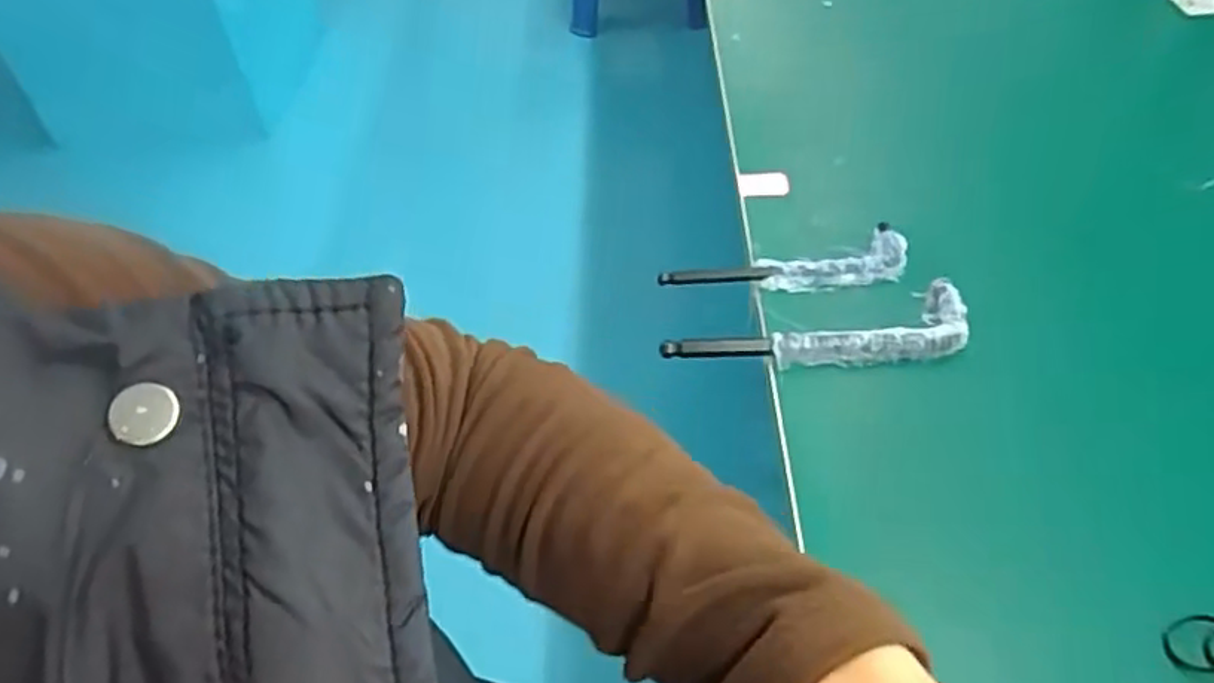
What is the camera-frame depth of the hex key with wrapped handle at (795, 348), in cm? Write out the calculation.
Opposite edges: (661, 358), (958, 290)
Real size across the view ≈ 17.8 cm
Size in the image = √((958 − 661)² + (358 − 290)²) = 305 px
Focal length ≈ 850 px
Distance from the camera = focal length × real size / size in the image = 850 × 17.8 / 305 = 49.6 cm
